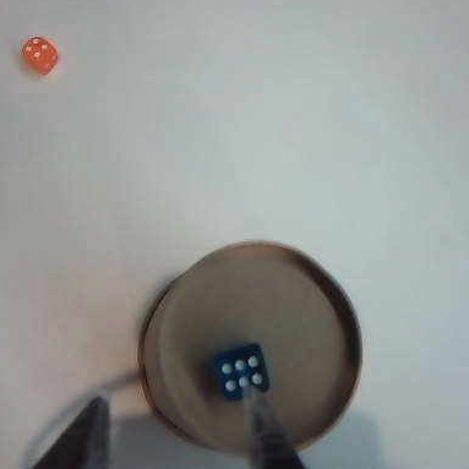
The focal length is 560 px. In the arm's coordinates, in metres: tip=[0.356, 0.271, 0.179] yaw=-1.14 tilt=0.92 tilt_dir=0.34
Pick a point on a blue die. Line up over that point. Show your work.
Blue die: pixel (239, 369)
Going straight down, the gripper lands at: (174, 395)
Offset right in the image ≈ 0.015 m
Offset up in the image ≈ 0.006 m
Image right, in the arm's axes = (cos(yaw), sin(yaw)) = (cos(-1.14), sin(-1.14)) = (0.418, -0.909)
Image up, in the arm's axes = (-sin(yaw), cos(yaw)) = (0.909, 0.418)
Move = offset right · image right + offset up · image up = 0.015 · (0.418, -0.909) + 0.006 · (0.909, 0.418) = (0.012, -0.011) m
New position = tip + move = (0.356, 0.271) + (0.012, -0.011) = (0.368, 0.260) m
Length of the move = √(0.012² + (-0.011)²) = 0.016 m
Already lined up (within 0.02 m)? 0.016 < 0.02, so yes
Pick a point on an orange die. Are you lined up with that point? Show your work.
Orange die: pixel (39, 54)
Going straight down, the gripper lands at: (174, 395)
Offset right in the image ≈ -0.067 m
Offset up in the image ≈ 0.140 m
Image right, in the arm's axes = (cos(yaw), sin(yaw)) = (cos(-1.14), sin(-1.14)) = (0.418, -0.909)
Image up, in the arm's axes = (-sin(yaw), cos(yaw)) = (0.909, 0.418)
Move = offset right · image right + offset up · image up = -0.067 · (0.418, -0.909) + 0.140 · (0.909, 0.418) = (0.099, 0.119) m
New position = tip + move = (0.356, 0.271) + (0.099, 0.119) = (0.455, 0.390) m
Length of the move = √(0.099² + 0.119²) = 0.155 m
Lined up (within 0.02 m)? 0.155 ≥ 0.02, so no
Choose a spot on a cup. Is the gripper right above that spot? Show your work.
Cup: pixel (304, 317)
Going straight down, the gripper lands at: (174, 395)
Offset right in the image ≈ 0.032 m
Offset up in the image ≈ 0.019 m
Image right, in the arm's axes = (cos(yaw), sin(yaw)) = (cos(-1.14), sin(-1.14)) = (0.418, -0.909)
Image up, in the arm's axes = (-sin(yaw), cos(yaw)) = (0.909, 0.418)
Move = offset right · image right + offset up · image up = 0.032 · (0.418, -0.909) + 0.019 · (0.909, 0.418) = (0.031, -0.021) m
New position = tip + move = (0.356, 0.271) + (0.031, -0.021) = (0.387, 0.250) m
Length of the move = √(0.031² + (-0.021)²) = 0.037 m
Lined up (within 0.02 m)? 0.037 ≥ 0.02, so no
